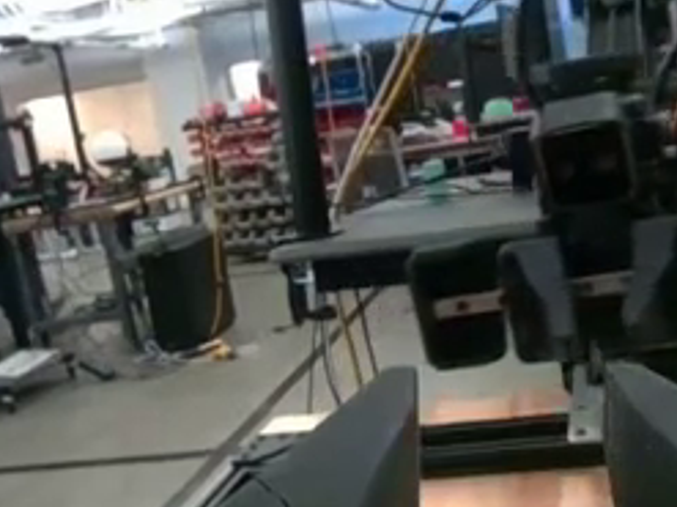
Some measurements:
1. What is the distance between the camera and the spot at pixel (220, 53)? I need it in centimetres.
It's roughly 534.5 centimetres from the lens.
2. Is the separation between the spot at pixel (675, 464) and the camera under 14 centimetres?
Yes
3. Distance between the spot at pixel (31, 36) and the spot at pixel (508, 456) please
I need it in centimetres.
Around 530.7 centimetres, point to point.
